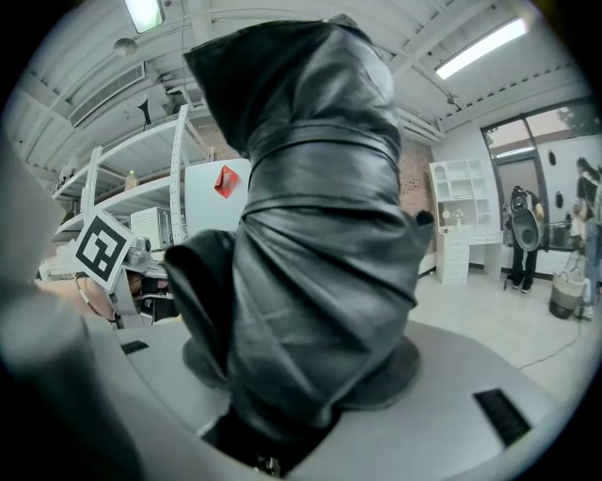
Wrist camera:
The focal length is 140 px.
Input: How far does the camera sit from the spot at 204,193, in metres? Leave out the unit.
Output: 0.694
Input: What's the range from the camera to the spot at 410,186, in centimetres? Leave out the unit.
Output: 186.8
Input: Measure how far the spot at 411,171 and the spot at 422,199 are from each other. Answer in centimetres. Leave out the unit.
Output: 51.6
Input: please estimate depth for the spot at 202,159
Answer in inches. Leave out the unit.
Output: 44.3
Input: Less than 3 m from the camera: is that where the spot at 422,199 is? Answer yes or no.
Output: Yes
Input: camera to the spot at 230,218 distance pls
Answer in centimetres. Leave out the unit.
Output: 73.9
